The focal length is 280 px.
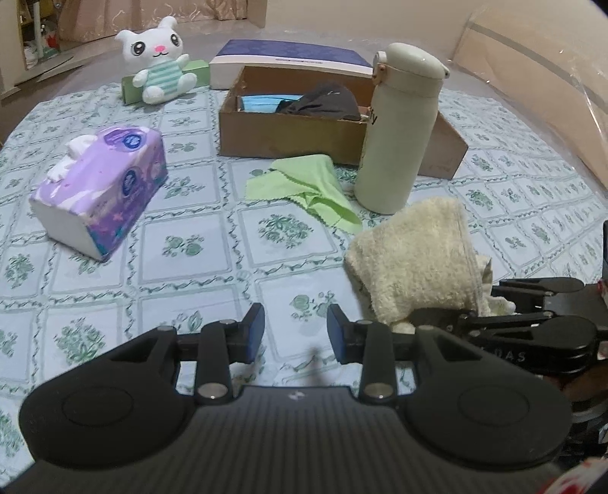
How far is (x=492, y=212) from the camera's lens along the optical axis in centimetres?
34.2

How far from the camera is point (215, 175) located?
12.70 inches

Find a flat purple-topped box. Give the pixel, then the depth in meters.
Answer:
(293, 56), 0.518 meters

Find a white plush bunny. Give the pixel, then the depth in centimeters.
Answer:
(160, 64), 39.8 centimeters

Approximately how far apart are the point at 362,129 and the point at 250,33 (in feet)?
3.310

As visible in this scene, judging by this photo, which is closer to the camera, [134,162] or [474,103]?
[134,162]

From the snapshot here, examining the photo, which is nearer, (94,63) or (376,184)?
(376,184)

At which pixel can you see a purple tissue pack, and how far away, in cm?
(102, 190), 20.2 cm

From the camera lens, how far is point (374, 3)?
1047 millimetres

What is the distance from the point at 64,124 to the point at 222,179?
1.335ft

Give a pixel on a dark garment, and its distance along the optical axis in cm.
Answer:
(322, 103), 33.3 cm

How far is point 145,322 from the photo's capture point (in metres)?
0.197

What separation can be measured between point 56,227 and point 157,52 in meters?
0.370

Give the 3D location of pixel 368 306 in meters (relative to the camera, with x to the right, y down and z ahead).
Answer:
(0.063, 0.056, 0.233)

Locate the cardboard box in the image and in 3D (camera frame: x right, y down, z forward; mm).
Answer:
(289, 132), at (-8, -130, 325)

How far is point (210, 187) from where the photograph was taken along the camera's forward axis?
30.7 cm

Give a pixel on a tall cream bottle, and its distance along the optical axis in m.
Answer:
[398,128], 0.239 m

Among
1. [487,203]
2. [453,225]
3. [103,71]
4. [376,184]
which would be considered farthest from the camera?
[103,71]

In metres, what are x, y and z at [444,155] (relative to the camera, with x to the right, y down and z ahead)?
(0.209, -0.119, 0.346)

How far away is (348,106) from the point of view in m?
0.340

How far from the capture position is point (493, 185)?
15.58 inches

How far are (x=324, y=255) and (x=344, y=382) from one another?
0.118 metres

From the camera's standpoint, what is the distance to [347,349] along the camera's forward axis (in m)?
0.096
